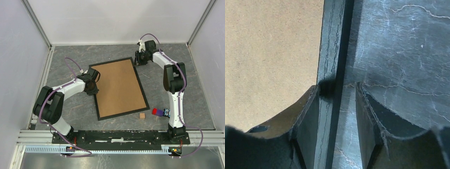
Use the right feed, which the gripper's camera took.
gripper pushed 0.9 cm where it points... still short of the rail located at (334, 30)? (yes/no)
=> yes
